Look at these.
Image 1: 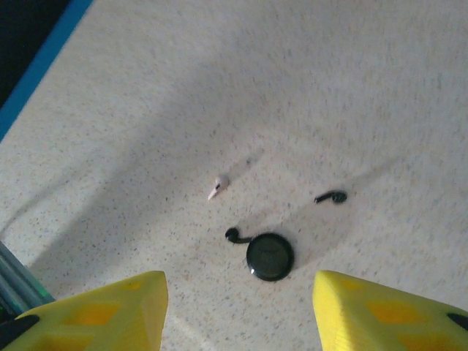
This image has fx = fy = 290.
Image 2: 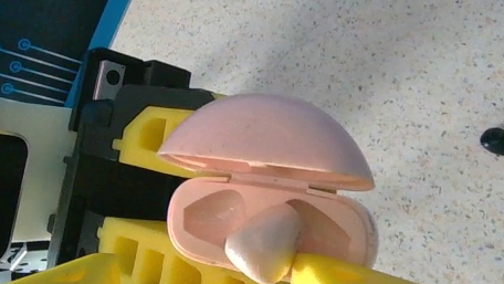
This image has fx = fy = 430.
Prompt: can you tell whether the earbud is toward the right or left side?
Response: Right

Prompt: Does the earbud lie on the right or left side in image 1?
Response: Right

